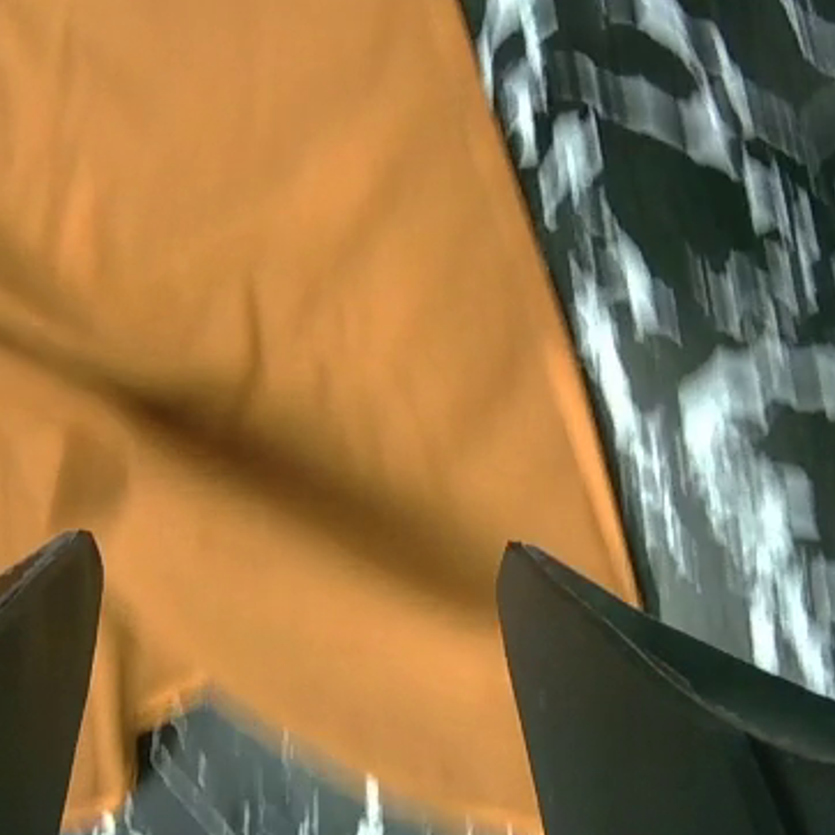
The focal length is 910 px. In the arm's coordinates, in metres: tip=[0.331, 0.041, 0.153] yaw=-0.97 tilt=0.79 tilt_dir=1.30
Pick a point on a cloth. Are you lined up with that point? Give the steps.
Cloth: at (93, 206)
Going straight down, the gripper lands at: (557, 394)
Gap right in the picture ≈ -0.176 m
Gap up in the picture ≈ 0.051 m
Picture right, in the arm's axes = (cos(yaw), sin(yaw)) = (cos(-0.97), sin(-0.97)) = (0.565, -0.825)
Picture up, in the arm's axes = (-sin(yaw), cos(yaw)) = (0.825, 0.565)
Move = gap right * picture right + gap up * picture up = -0.176 * (0.565, -0.825) + 0.051 * (0.825, 0.565) = (-0.057, 0.174) m
Target = tip + move = (0.331, 0.041) + (-0.057, 0.174) = (0.274, 0.215) m
Length of the move = sqrt((-0.057)^2 + 0.174^2) = 0.183 m
Lined up (within 0.02 m)? 0.183 >= 0.02, so no
